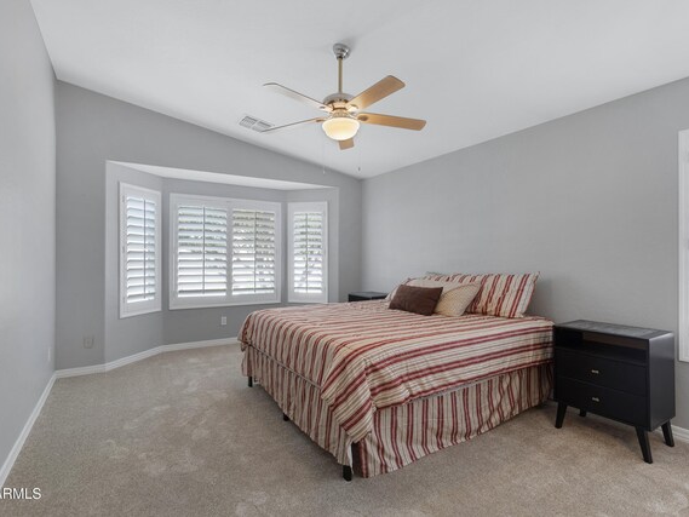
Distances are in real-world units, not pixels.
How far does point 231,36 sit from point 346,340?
2325 mm

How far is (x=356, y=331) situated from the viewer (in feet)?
8.25

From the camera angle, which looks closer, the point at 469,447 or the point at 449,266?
the point at 469,447

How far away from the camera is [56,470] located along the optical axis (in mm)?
2104

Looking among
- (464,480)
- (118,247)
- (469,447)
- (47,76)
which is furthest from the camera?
(118,247)

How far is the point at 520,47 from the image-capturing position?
2.39 meters

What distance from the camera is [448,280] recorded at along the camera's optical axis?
154 inches

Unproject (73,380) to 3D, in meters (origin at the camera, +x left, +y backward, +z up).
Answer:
(2.75, -3.66, -1.24)

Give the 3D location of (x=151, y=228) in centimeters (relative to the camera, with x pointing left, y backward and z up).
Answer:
(243, -455, 38)

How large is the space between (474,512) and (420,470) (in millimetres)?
399

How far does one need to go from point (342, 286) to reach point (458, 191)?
226 cm

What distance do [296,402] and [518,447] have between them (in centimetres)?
154

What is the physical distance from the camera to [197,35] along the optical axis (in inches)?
106

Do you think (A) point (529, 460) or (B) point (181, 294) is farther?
(B) point (181, 294)

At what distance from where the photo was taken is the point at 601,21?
2.09 m

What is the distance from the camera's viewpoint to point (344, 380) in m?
1.97

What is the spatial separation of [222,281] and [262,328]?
2206mm

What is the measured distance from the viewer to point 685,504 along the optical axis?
6.05ft

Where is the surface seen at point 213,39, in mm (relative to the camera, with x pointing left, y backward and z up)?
(978, -2702, 1638)

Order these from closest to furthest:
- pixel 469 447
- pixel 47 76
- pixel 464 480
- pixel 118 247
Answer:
pixel 464 480, pixel 469 447, pixel 47 76, pixel 118 247

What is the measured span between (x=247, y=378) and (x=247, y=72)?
113 inches

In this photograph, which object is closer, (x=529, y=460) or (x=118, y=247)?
(x=529, y=460)

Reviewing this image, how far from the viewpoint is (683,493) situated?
193 centimetres
